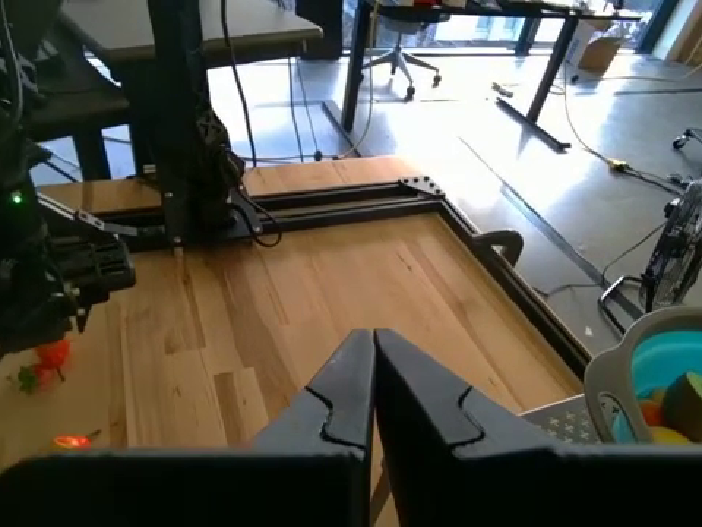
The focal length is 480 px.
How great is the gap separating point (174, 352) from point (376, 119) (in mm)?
2800

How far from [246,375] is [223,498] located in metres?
0.49

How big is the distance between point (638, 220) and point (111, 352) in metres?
2.77

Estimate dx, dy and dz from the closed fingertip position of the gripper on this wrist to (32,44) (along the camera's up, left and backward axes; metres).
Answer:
(0.173, 0.231, -0.212)

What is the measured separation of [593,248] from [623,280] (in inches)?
10.90

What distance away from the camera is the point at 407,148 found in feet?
9.33

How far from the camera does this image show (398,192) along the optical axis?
0.81 metres

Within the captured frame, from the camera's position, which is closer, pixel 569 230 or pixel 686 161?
pixel 569 230

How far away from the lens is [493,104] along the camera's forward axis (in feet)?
11.67

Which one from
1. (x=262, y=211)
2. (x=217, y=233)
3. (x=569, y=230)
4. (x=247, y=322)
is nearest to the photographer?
(x=247, y=322)

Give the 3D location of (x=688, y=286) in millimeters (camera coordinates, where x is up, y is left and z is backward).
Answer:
(-87, -1298, -1853)

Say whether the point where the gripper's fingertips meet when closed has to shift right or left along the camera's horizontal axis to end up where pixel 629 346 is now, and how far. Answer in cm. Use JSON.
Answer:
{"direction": "right", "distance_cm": 17.4}

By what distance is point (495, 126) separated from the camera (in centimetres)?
327.3

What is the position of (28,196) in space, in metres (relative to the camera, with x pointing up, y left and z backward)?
(0.051, 0.248, -0.352)

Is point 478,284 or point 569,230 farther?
point 569,230

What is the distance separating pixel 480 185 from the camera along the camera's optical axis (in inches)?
104.34

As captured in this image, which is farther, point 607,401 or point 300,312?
point 300,312

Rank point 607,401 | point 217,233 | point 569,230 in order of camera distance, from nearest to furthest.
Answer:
point 607,401 → point 217,233 → point 569,230

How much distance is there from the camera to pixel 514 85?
12.712 feet

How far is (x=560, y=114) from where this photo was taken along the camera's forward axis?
3.54m

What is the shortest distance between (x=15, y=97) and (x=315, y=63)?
3.67m

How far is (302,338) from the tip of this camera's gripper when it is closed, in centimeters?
45.6

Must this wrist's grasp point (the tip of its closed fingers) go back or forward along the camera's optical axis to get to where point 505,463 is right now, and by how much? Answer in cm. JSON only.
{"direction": "back", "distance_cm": 6.4}

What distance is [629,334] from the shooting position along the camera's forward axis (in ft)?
1.05

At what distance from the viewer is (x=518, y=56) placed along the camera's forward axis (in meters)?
4.48

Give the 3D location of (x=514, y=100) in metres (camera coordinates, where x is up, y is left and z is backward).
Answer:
(1.235, -1.231, -3.612)

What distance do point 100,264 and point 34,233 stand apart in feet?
0.25
